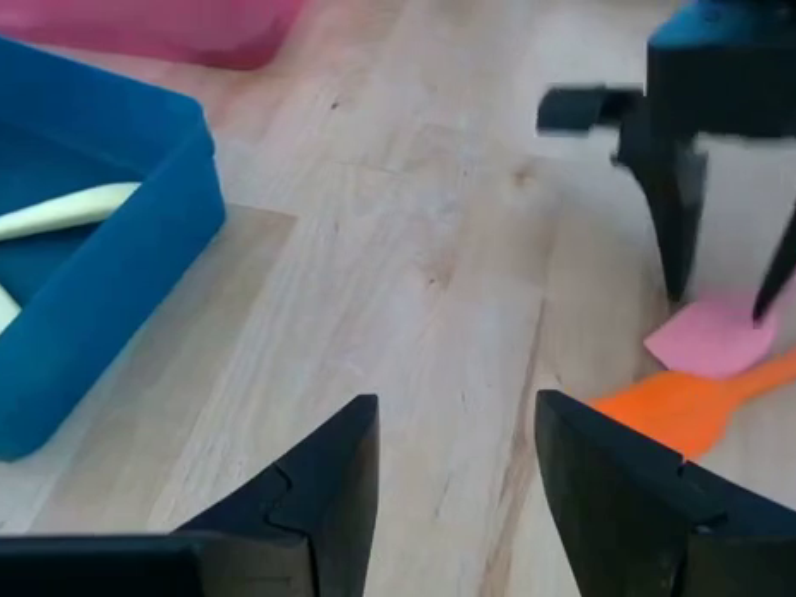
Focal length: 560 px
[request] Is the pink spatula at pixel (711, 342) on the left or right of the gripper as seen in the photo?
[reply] Right.
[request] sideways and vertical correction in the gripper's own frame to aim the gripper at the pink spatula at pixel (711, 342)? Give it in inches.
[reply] Right 5.4 in, then down 1.8 in.
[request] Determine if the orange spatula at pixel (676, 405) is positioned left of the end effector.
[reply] No.
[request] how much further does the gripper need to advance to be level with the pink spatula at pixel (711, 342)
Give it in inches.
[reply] 5.7 in.
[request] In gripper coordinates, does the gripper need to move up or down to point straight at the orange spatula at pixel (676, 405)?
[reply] Down.
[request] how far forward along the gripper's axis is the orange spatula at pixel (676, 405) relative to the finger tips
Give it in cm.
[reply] 12.3 cm.
